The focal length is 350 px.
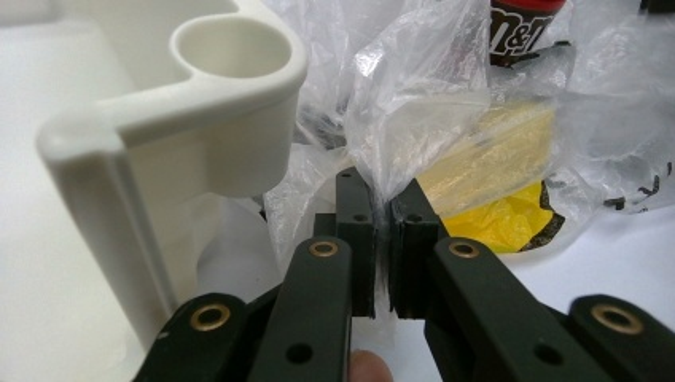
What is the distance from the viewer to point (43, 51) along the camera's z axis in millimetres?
153

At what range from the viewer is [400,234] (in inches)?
3.07

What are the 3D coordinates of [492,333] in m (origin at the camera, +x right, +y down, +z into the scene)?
(0.023, 0.021, 0.051)

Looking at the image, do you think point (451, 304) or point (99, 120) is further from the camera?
point (451, 304)

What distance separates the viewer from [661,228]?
0.531ft

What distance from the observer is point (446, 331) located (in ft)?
0.225

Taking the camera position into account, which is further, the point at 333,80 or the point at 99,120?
the point at 333,80

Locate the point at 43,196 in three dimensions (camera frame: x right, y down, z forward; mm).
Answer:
(-97, 2, 113)

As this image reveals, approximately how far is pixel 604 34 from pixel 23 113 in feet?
0.822

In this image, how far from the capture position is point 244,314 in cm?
5.8

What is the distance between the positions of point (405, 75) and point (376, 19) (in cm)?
2.7

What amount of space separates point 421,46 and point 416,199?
0.161 ft

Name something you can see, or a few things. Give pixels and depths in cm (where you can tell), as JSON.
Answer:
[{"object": "clear plastic bag", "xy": [629, 171]}, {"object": "red-lidded tub", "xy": [527, 27], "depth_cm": 15.1}]

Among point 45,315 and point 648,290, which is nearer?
point 45,315

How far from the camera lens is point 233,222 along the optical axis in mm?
123

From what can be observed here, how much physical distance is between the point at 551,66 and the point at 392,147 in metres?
0.111

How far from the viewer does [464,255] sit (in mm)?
70

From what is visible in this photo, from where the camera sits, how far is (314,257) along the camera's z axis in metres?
0.069
